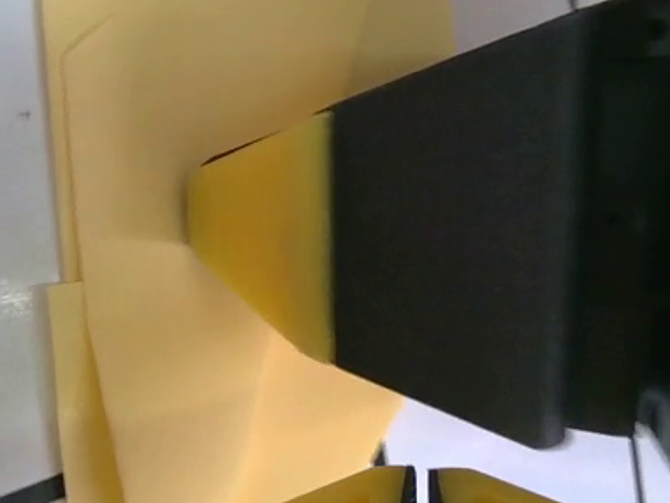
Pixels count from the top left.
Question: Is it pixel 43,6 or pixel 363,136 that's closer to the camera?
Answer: pixel 363,136

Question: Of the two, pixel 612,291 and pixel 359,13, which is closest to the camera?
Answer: pixel 612,291

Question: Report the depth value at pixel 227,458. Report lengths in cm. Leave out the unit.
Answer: 13.0

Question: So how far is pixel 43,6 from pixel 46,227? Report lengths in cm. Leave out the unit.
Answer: 3.5

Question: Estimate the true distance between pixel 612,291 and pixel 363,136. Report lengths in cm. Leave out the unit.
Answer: 3.7

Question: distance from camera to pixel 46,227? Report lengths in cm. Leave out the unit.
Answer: 11.4

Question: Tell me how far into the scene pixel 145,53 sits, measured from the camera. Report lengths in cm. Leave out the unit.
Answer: 12.3

